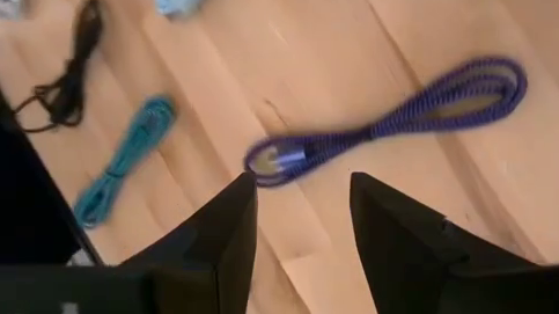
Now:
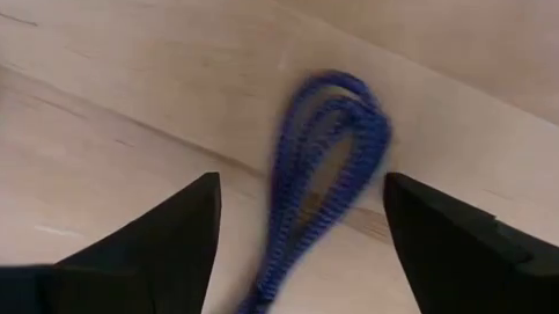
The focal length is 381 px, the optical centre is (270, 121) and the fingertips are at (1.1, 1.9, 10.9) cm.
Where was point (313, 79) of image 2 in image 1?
[497, 56]
